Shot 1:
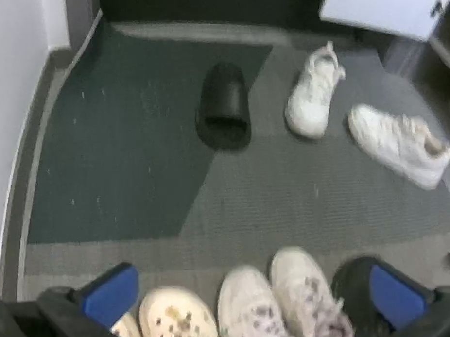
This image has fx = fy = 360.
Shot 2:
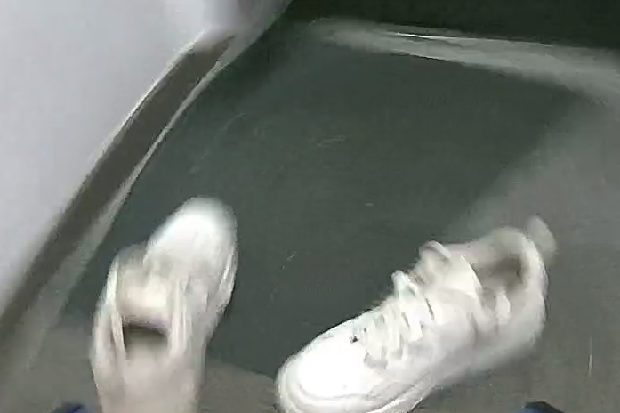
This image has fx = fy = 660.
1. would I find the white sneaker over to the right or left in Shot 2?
left
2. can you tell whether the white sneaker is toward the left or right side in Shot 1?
right
